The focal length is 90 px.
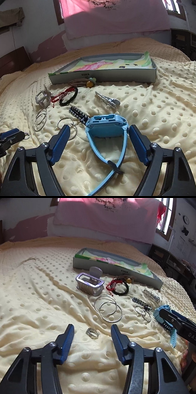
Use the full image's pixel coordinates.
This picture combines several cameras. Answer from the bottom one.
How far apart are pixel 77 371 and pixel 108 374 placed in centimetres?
3.5

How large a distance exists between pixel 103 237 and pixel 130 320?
1167 millimetres

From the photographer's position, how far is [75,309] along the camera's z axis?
0.164 metres

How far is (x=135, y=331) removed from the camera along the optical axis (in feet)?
0.472

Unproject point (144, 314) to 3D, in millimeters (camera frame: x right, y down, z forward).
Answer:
(101, 39, 179)

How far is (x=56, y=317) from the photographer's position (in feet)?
0.414

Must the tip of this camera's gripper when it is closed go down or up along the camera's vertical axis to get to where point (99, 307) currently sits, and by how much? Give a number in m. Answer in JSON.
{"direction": "up", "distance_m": 0.023}

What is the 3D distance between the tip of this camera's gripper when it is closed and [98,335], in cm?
1.9

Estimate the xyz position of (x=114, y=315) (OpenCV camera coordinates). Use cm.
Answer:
(3.0, 3.5, 16.6)

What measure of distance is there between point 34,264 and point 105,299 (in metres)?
0.264

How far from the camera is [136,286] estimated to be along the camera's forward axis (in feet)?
0.843

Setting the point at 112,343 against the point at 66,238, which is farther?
the point at 66,238

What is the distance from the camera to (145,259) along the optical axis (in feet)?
2.241

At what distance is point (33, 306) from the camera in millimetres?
124

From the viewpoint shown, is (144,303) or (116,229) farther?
(116,229)

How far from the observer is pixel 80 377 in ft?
0.227

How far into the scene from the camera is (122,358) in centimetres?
6.5

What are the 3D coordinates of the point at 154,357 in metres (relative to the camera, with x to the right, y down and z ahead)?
(0.051, 0.051, 0.056)

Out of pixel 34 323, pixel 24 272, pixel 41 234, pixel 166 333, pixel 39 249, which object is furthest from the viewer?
pixel 41 234

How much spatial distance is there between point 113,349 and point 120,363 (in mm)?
23

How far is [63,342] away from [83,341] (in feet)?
0.124

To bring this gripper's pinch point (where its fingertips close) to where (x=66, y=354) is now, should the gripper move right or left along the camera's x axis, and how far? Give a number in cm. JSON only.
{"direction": "left", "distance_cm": 2.2}

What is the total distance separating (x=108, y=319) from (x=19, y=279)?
0.802 feet

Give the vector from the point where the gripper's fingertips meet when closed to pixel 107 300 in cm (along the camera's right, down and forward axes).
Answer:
(2.7, -3.6, 6.1)

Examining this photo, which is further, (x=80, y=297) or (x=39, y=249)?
(x=39, y=249)

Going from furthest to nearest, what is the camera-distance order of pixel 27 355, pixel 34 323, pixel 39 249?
pixel 39 249 → pixel 34 323 → pixel 27 355

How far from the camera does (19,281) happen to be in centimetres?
17.2
